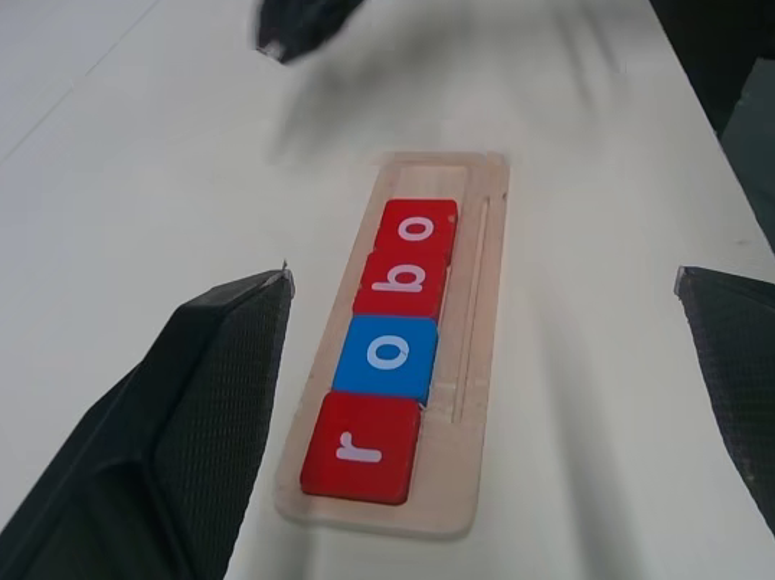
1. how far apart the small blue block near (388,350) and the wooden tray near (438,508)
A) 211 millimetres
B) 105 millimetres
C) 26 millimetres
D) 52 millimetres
D
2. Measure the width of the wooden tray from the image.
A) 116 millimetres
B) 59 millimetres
B
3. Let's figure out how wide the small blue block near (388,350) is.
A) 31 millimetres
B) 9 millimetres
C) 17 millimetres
A
